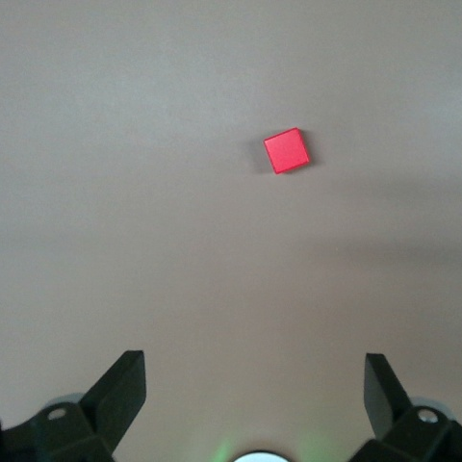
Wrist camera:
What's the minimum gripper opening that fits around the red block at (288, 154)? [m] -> 0.05 meters
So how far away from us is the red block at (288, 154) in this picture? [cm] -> 50 centimeters
